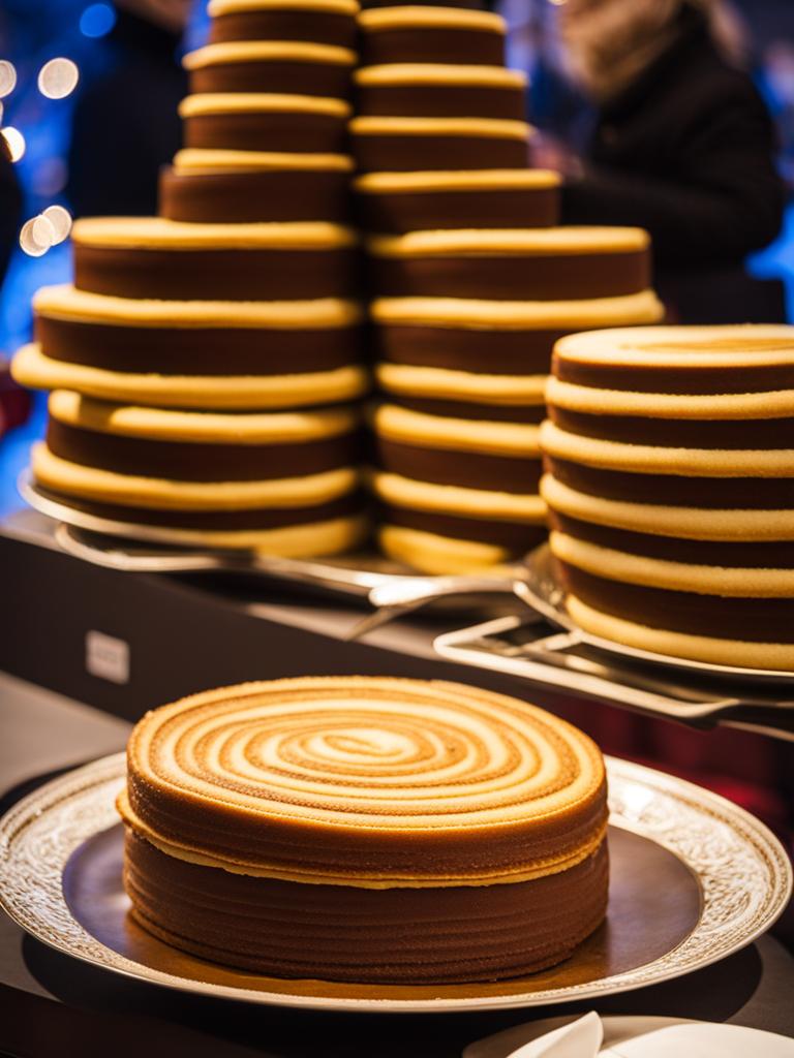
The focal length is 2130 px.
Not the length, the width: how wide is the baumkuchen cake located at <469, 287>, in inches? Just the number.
6.3
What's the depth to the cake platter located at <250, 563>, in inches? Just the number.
47.9
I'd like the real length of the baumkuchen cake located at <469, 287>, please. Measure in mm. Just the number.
322
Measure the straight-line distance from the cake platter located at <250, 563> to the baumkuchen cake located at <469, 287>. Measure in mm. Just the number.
201
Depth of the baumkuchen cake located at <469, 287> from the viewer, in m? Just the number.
1.206
